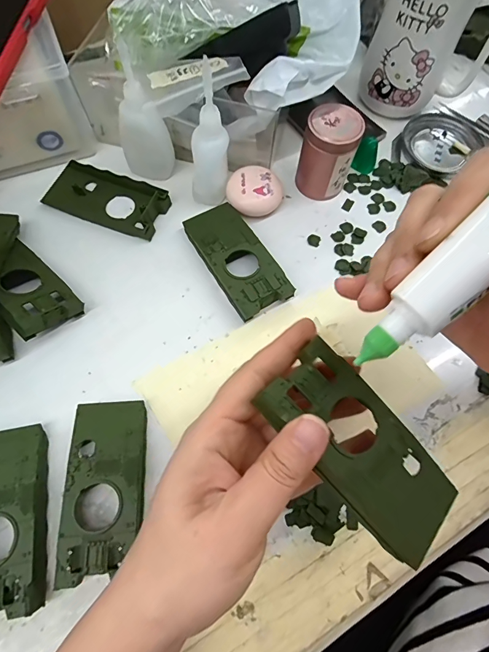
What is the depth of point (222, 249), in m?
0.297
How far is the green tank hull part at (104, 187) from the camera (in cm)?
32.9
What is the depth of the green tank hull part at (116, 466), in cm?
24.1
